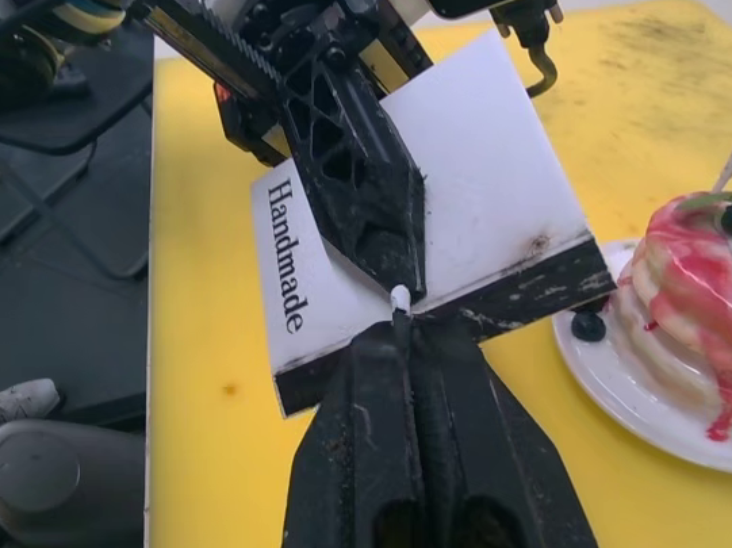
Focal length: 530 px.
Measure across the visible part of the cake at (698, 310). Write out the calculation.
Real size: about 8.5 cm
Edges: (698, 194), (698, 416)
Size in the image = 416 - 194 = 222 px
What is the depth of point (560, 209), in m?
0.103
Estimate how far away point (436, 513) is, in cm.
6.3
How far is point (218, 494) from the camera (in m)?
0.197
